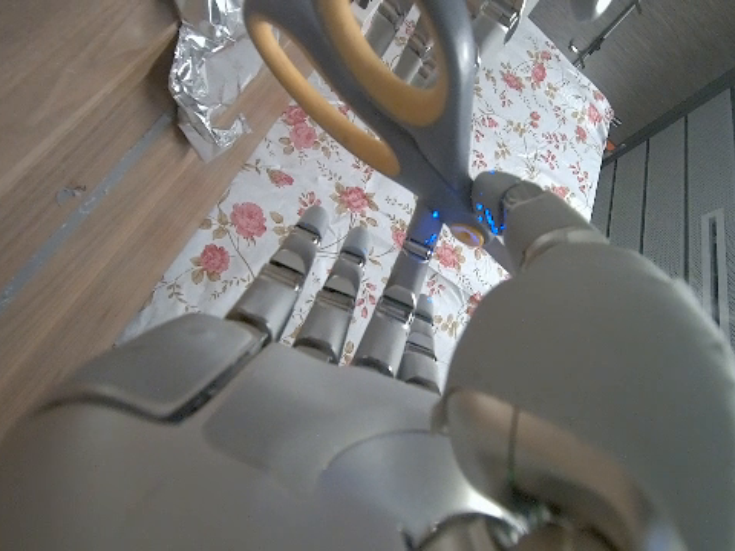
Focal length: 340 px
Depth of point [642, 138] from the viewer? 1.84 m
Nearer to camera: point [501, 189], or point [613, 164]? point [501, 189]
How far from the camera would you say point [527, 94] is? 0.98 m
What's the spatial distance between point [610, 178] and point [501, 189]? 2.38 m
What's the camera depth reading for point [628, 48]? 1.61 m
